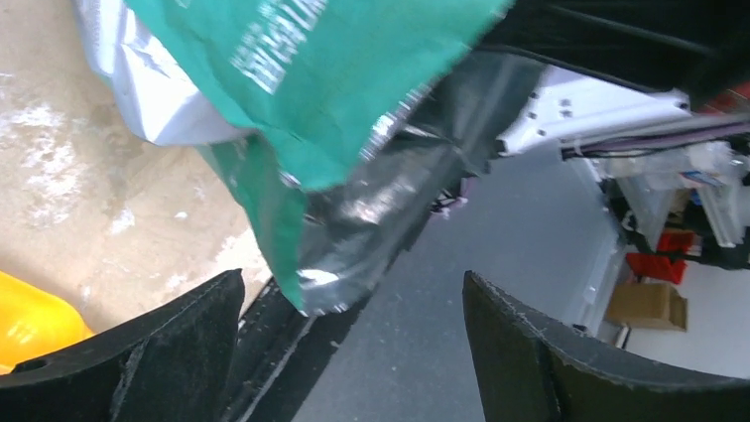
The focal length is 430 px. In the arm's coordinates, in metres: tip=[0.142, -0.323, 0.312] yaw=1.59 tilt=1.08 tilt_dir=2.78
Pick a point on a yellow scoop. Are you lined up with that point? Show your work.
Yellow scoop: at (14, 324)
Spot straight below the gripper: (303, 275)
Offset right in the picture ≈ -0.110 m
Offset up in the picture ≈ -0.042 m
Picture right, in the arm's axes = (cos(yaw), sin(yaw)) = (cos(1.59), sin(1.59)) = (-0.019, 1.000)
Picture up, in the arm's axes = (-sin(yaw), cos(yaw)) = (-1.000, -0.019)
Move = offset right · picture right + offset up · picture up = -0.110 · (-0.019, 1.000) + (-0.042) · (-1.000, -0.019) = (0.044, -0.109) m
New position = tip + move = (0.142, -0.323) + (0.044, -0.109) = (0.186, -0.432) m
Distance to move = √(0.044² + (-0.109)²) = 0.118 m
Lined up (within 0.02 m)? 0.118 ≥ 0.02, so no
